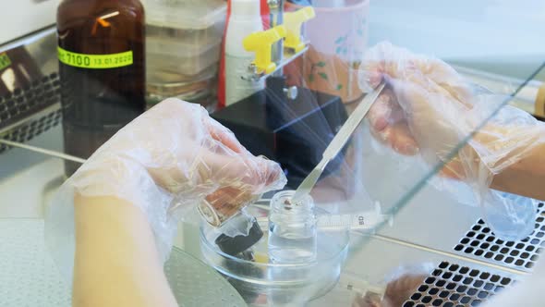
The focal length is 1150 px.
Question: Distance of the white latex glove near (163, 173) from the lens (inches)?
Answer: 28.9 inches

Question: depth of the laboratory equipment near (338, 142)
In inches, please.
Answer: 34.0 inches

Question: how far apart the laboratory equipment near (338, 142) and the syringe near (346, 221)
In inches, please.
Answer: 2.8 inches

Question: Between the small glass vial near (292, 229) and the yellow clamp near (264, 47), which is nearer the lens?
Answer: the small glass vial

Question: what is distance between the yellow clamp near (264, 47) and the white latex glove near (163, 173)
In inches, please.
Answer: 10.4 inches

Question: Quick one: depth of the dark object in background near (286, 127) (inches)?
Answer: 36.9 inches

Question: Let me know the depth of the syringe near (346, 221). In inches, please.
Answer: 32.3 inches

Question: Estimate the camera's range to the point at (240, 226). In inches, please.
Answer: 31.8 inches

